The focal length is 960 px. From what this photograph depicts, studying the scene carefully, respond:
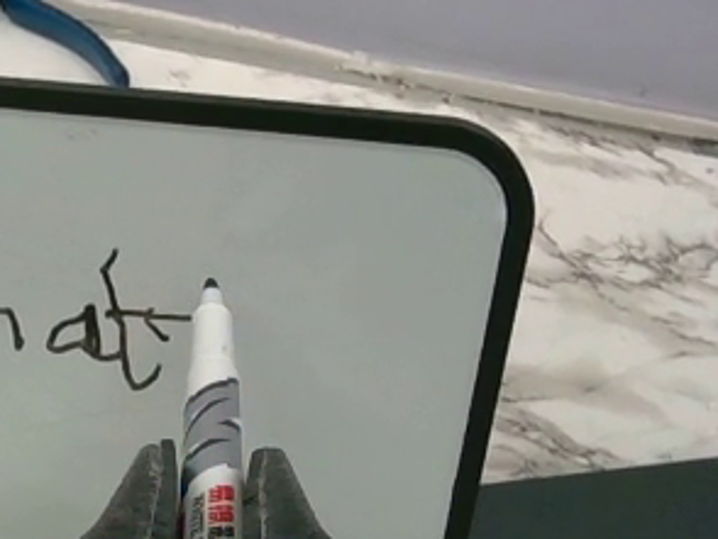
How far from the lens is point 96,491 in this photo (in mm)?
231

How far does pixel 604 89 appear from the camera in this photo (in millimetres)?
594

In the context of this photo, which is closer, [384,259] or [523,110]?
[384,259]

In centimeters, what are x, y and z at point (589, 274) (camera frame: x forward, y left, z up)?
(48.4, -11.2, -0.3)

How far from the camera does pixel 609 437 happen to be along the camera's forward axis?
0.41m

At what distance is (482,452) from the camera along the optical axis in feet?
0.75

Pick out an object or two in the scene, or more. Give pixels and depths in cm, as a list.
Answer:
- white marker (208,489): 12.7 cm

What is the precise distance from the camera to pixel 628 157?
1.812 ft

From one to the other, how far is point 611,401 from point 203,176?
0.918ft

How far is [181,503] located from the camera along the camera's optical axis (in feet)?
0.40

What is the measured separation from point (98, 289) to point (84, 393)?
0.03m

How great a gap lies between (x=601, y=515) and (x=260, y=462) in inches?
9.79

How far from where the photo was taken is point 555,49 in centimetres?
58.4

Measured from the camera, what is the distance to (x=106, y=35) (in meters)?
0.59

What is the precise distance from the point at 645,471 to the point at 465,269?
0.20 metres

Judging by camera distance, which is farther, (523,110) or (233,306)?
(523,110)

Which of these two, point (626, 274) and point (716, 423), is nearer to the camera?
point (716, 423)

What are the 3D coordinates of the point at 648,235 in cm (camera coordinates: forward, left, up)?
(51.0, -14.7, 1.7)
